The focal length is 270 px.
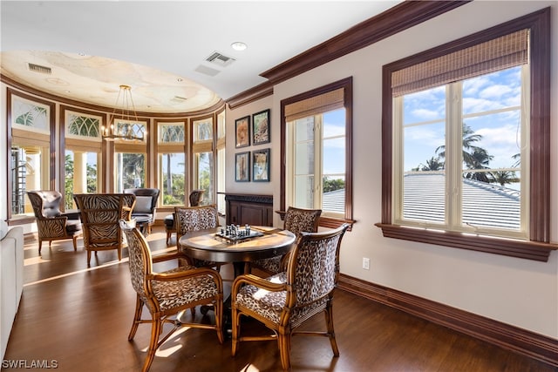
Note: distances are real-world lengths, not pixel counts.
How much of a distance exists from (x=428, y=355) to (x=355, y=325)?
1.92 ft

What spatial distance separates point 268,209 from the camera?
14.6 ft

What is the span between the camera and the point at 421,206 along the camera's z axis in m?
2.64

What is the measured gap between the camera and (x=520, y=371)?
1795 millimetres

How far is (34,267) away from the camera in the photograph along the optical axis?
12.8 feet

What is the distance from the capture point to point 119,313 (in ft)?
8.48

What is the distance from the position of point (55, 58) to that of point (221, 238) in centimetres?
450

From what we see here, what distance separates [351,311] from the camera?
2.64m

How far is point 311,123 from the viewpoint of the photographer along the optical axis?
3797 millimetres

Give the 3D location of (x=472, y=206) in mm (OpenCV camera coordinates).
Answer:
(1649, 171, 2311)

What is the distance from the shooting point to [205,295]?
2043 mm

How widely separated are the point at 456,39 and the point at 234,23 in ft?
6.84

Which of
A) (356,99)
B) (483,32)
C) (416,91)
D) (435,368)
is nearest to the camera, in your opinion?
(435,368)

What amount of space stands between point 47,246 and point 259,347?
5.35 metres

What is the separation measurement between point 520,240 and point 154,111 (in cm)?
824

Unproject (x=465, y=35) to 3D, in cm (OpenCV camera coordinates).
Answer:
(156, -126, 227)

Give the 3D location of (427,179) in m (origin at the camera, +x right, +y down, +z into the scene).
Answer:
(1.42, -0.06, 2.59)

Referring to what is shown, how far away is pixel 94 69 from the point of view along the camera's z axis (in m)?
4.75

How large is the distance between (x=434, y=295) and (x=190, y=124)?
7.22 meters

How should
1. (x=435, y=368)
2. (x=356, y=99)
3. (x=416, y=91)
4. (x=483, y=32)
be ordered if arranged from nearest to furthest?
(x=435, y=368), (x=483, y=32), (x=416, y=91), (x=356, y=99)

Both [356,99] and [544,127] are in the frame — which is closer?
[544,127]

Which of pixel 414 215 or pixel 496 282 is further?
pixel 414 215

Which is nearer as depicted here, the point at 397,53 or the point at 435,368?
the point at 435,368
